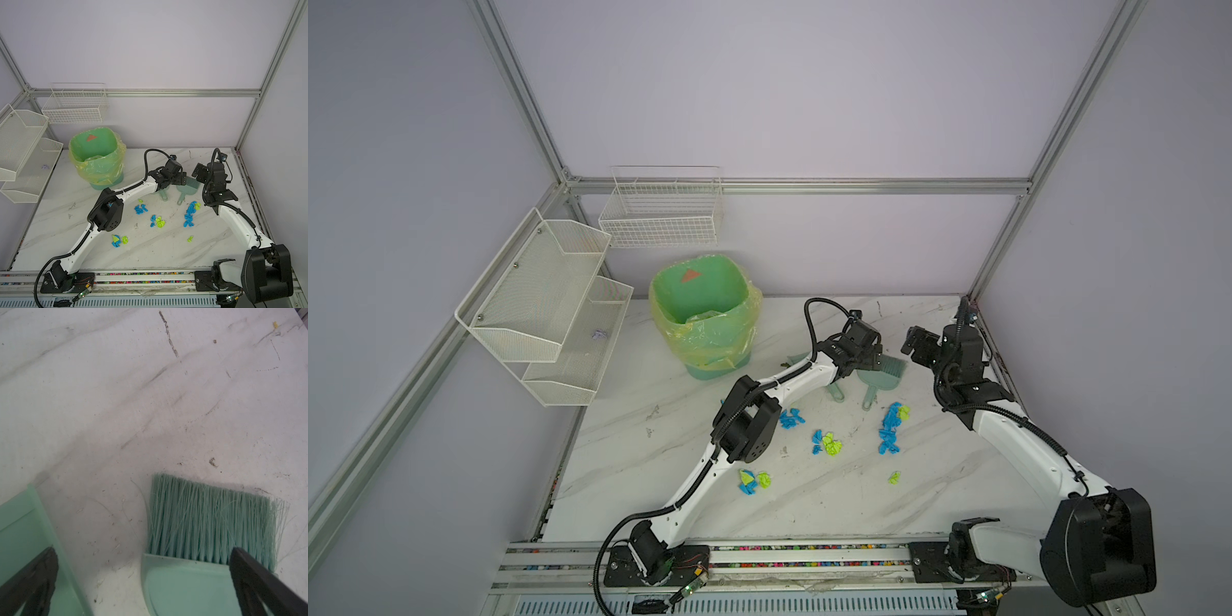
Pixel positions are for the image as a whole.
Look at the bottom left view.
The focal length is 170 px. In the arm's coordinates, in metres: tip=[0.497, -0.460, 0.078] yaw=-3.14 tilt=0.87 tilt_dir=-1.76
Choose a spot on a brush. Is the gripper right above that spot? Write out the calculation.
Brush: pixel (210, 521)
Where the gripper would land: (130, 552)
Offset right in the picture ≈ 0.073 m
Offset up in the picture ≈ 0.022 m
Picture right, in the arm's axes = (cos(yaw), sin(yaw)) = (cos(-3.14), sin(-3.14)) = (-1.000, -0.002)
Picture up, in the arm's axes = (-sin(yaw), cos(yaw)) = (0.002, -1.000)
Move = offset right * picture right + offset up * picture up = 0.073 * (-1.000, -0.002) + 0.022 * (0.002, -1.000) = (-0.073, -0.022) m
New position = tip + move = (0.497, -0.460) + (-0.073, -0.022) = (0.424, -0.482) m
Length of the move = sqrt((-0.073)^2 + (-0.022)^2) = 0.076 m
Lined up (within 0.02 m)? 0.076 >= 0.02, so no
